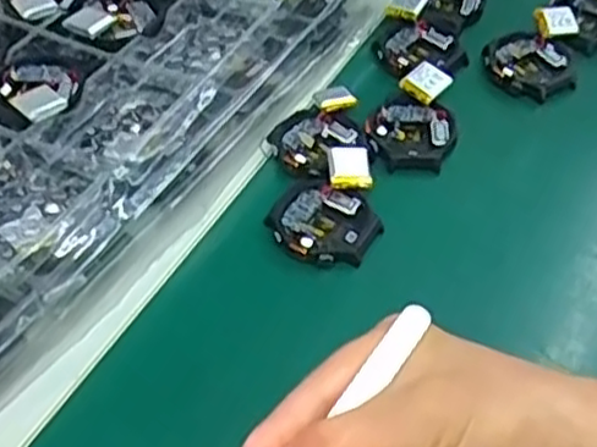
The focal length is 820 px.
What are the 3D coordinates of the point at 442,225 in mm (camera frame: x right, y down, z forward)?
(74, 1, 421)

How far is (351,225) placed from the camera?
41.7 centimetres

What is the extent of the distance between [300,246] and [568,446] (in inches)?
7.34

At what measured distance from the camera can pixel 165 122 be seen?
421 millimetres

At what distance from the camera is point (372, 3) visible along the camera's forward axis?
0.51 meters

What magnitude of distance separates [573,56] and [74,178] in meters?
0.30

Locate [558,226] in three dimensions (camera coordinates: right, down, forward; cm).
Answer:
(13.2, 0.2, 41.4)

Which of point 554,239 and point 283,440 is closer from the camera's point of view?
point 283,440

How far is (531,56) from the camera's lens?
49.1 centimetres

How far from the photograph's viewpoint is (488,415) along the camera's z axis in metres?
0.24

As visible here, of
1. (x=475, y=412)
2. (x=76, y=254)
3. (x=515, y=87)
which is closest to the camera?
(x=475, y=412)

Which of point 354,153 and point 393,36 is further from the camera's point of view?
point 393,36

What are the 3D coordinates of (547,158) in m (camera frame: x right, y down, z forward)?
(0.138, -0.036, 0.451)

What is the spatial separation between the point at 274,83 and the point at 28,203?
155mm

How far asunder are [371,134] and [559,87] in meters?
0.12

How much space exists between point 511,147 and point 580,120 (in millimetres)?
52

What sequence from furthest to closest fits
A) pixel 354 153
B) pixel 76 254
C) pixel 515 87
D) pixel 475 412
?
1. pixel 515 87
2. pixel 354 153
3. pixel 76 254
4. pixel 475 412

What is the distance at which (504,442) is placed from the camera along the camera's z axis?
0.795ft

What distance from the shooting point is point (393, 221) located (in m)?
0.42

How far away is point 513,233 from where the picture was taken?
41.2 cm

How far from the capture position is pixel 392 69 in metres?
0.49

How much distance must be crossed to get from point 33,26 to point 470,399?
33.7cm

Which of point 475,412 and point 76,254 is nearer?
point 475,412
